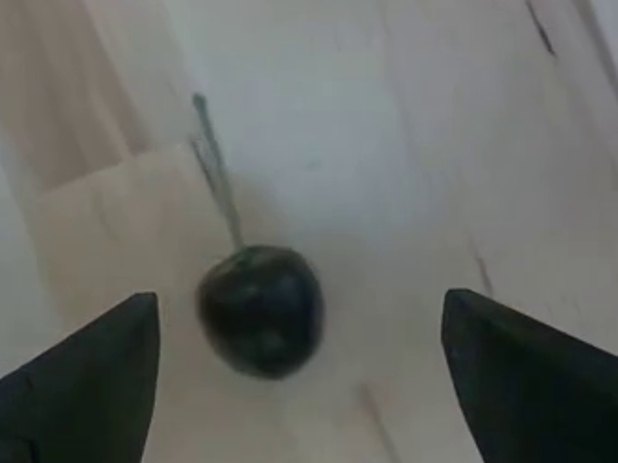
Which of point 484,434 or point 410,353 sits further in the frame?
point 410,353

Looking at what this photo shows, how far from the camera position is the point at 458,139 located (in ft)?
0.454

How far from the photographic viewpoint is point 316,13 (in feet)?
0.434

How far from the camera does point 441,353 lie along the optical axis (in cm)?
13.8

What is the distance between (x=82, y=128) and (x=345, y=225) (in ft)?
0.201

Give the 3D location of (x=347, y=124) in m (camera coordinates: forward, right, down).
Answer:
(0.134, 0.008, -0.024)

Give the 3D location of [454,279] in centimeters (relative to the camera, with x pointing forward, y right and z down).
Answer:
(13.8, 3.2, 1.1)

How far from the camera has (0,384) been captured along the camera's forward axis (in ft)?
0.221

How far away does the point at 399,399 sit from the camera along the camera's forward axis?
0.137 m

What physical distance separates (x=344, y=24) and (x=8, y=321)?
0.098 metres

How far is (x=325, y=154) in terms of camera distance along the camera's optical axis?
133 mm

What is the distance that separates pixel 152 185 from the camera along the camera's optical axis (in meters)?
0.127

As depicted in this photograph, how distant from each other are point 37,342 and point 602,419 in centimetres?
10.4

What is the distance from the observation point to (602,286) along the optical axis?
14.5cm

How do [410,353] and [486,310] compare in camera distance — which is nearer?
[486,310]

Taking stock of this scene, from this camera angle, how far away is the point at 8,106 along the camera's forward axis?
0.121m

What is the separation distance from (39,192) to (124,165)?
0.019 meters

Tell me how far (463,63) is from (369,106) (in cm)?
2.4

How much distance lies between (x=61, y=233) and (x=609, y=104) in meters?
0.127

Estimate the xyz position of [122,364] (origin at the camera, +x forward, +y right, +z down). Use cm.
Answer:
(8.0, -2.6, 1.8)
